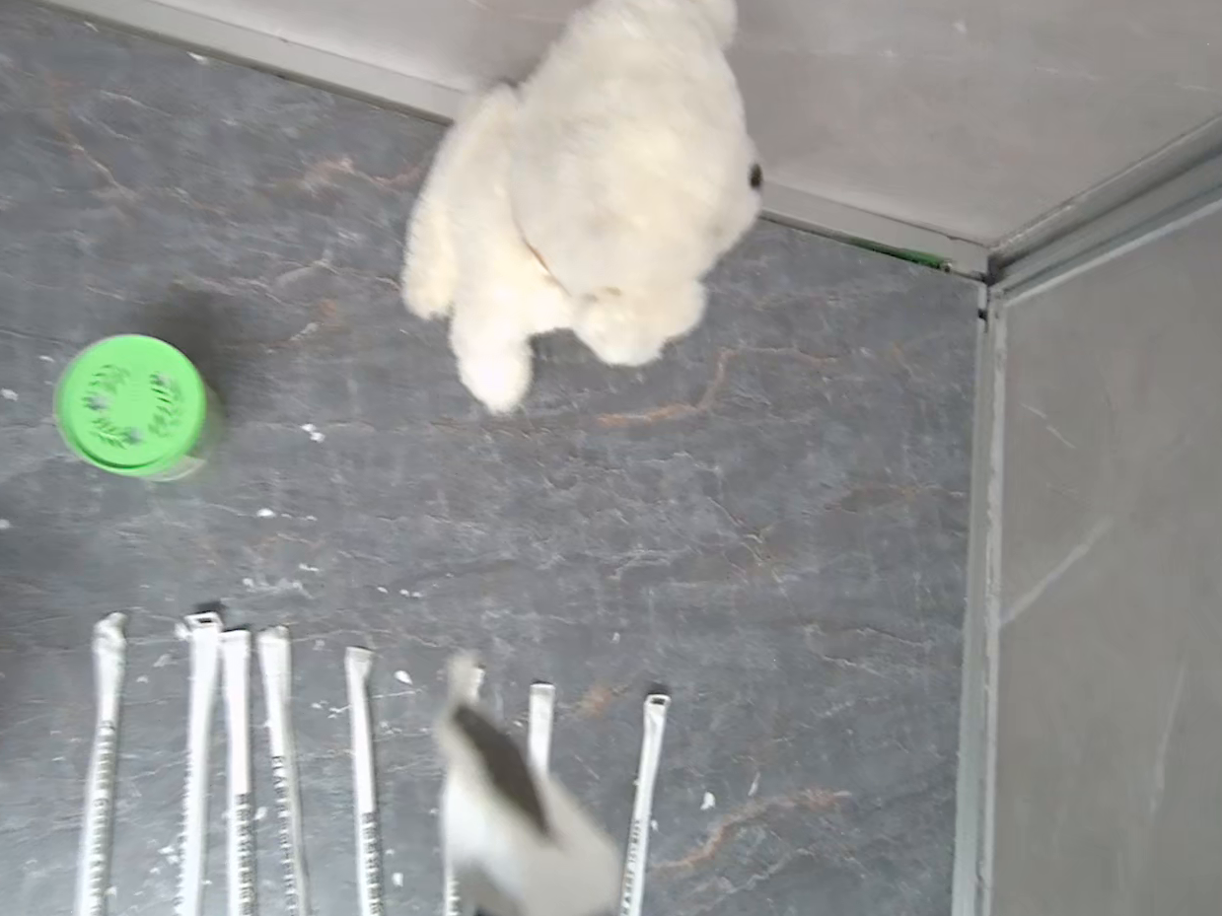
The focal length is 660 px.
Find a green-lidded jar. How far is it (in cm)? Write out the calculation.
Location: (138, 413)
Opposite edges: (126, 475), (150, 338)
Apparent span = sqrt((150 - 126)^2 + (475 - 338)^2) = 139 px
Real span ≈ 6.8 cm
Distance = focal length * real span / apparent span = 660 * 6.8 / 139 = 32.3 cm
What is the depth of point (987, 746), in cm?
48.0
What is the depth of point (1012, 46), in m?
0.353
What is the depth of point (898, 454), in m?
0.497
